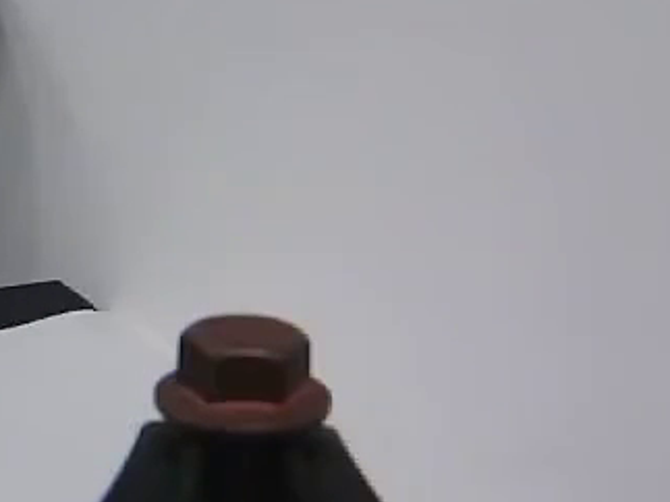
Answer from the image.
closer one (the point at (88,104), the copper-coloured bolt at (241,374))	The copper-coloured bolt at (241,374)
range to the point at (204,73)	792 mm
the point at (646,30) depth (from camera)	633 mm
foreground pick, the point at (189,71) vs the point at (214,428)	The point at (214,428)
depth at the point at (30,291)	828 mm
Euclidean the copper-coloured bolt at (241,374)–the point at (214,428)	7 mm
